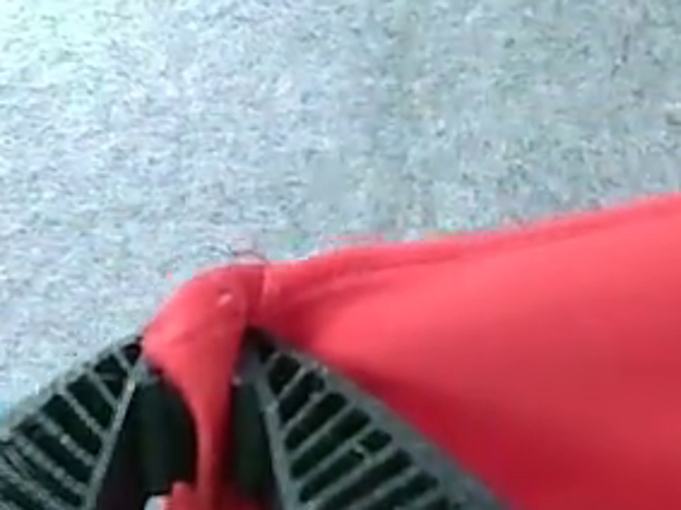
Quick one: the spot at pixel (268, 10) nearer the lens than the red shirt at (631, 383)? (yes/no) no
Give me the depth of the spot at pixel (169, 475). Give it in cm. 11.9 cm
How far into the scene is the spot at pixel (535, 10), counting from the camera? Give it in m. 0.378 m
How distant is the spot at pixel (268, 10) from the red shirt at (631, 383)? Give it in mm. 288 mm
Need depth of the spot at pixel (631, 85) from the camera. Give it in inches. 13.9 in
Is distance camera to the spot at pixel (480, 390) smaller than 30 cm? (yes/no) yes
